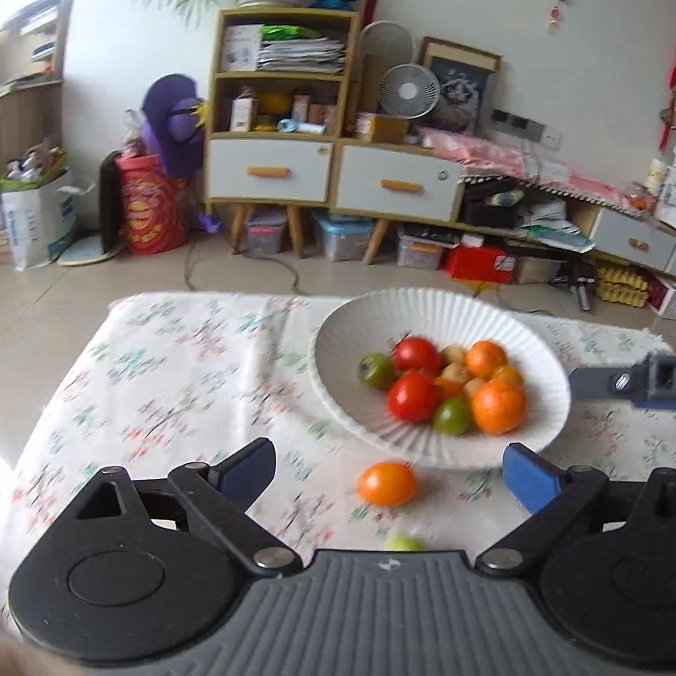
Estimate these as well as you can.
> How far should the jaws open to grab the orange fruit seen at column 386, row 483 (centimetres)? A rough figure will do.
4 centimetres.
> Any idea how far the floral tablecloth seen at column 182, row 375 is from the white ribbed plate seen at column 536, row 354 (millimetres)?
317 millimetres.
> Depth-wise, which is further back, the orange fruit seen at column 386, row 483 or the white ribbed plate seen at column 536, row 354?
The white ribbed plate.
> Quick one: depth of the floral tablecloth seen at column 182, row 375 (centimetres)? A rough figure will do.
30 centimetres.
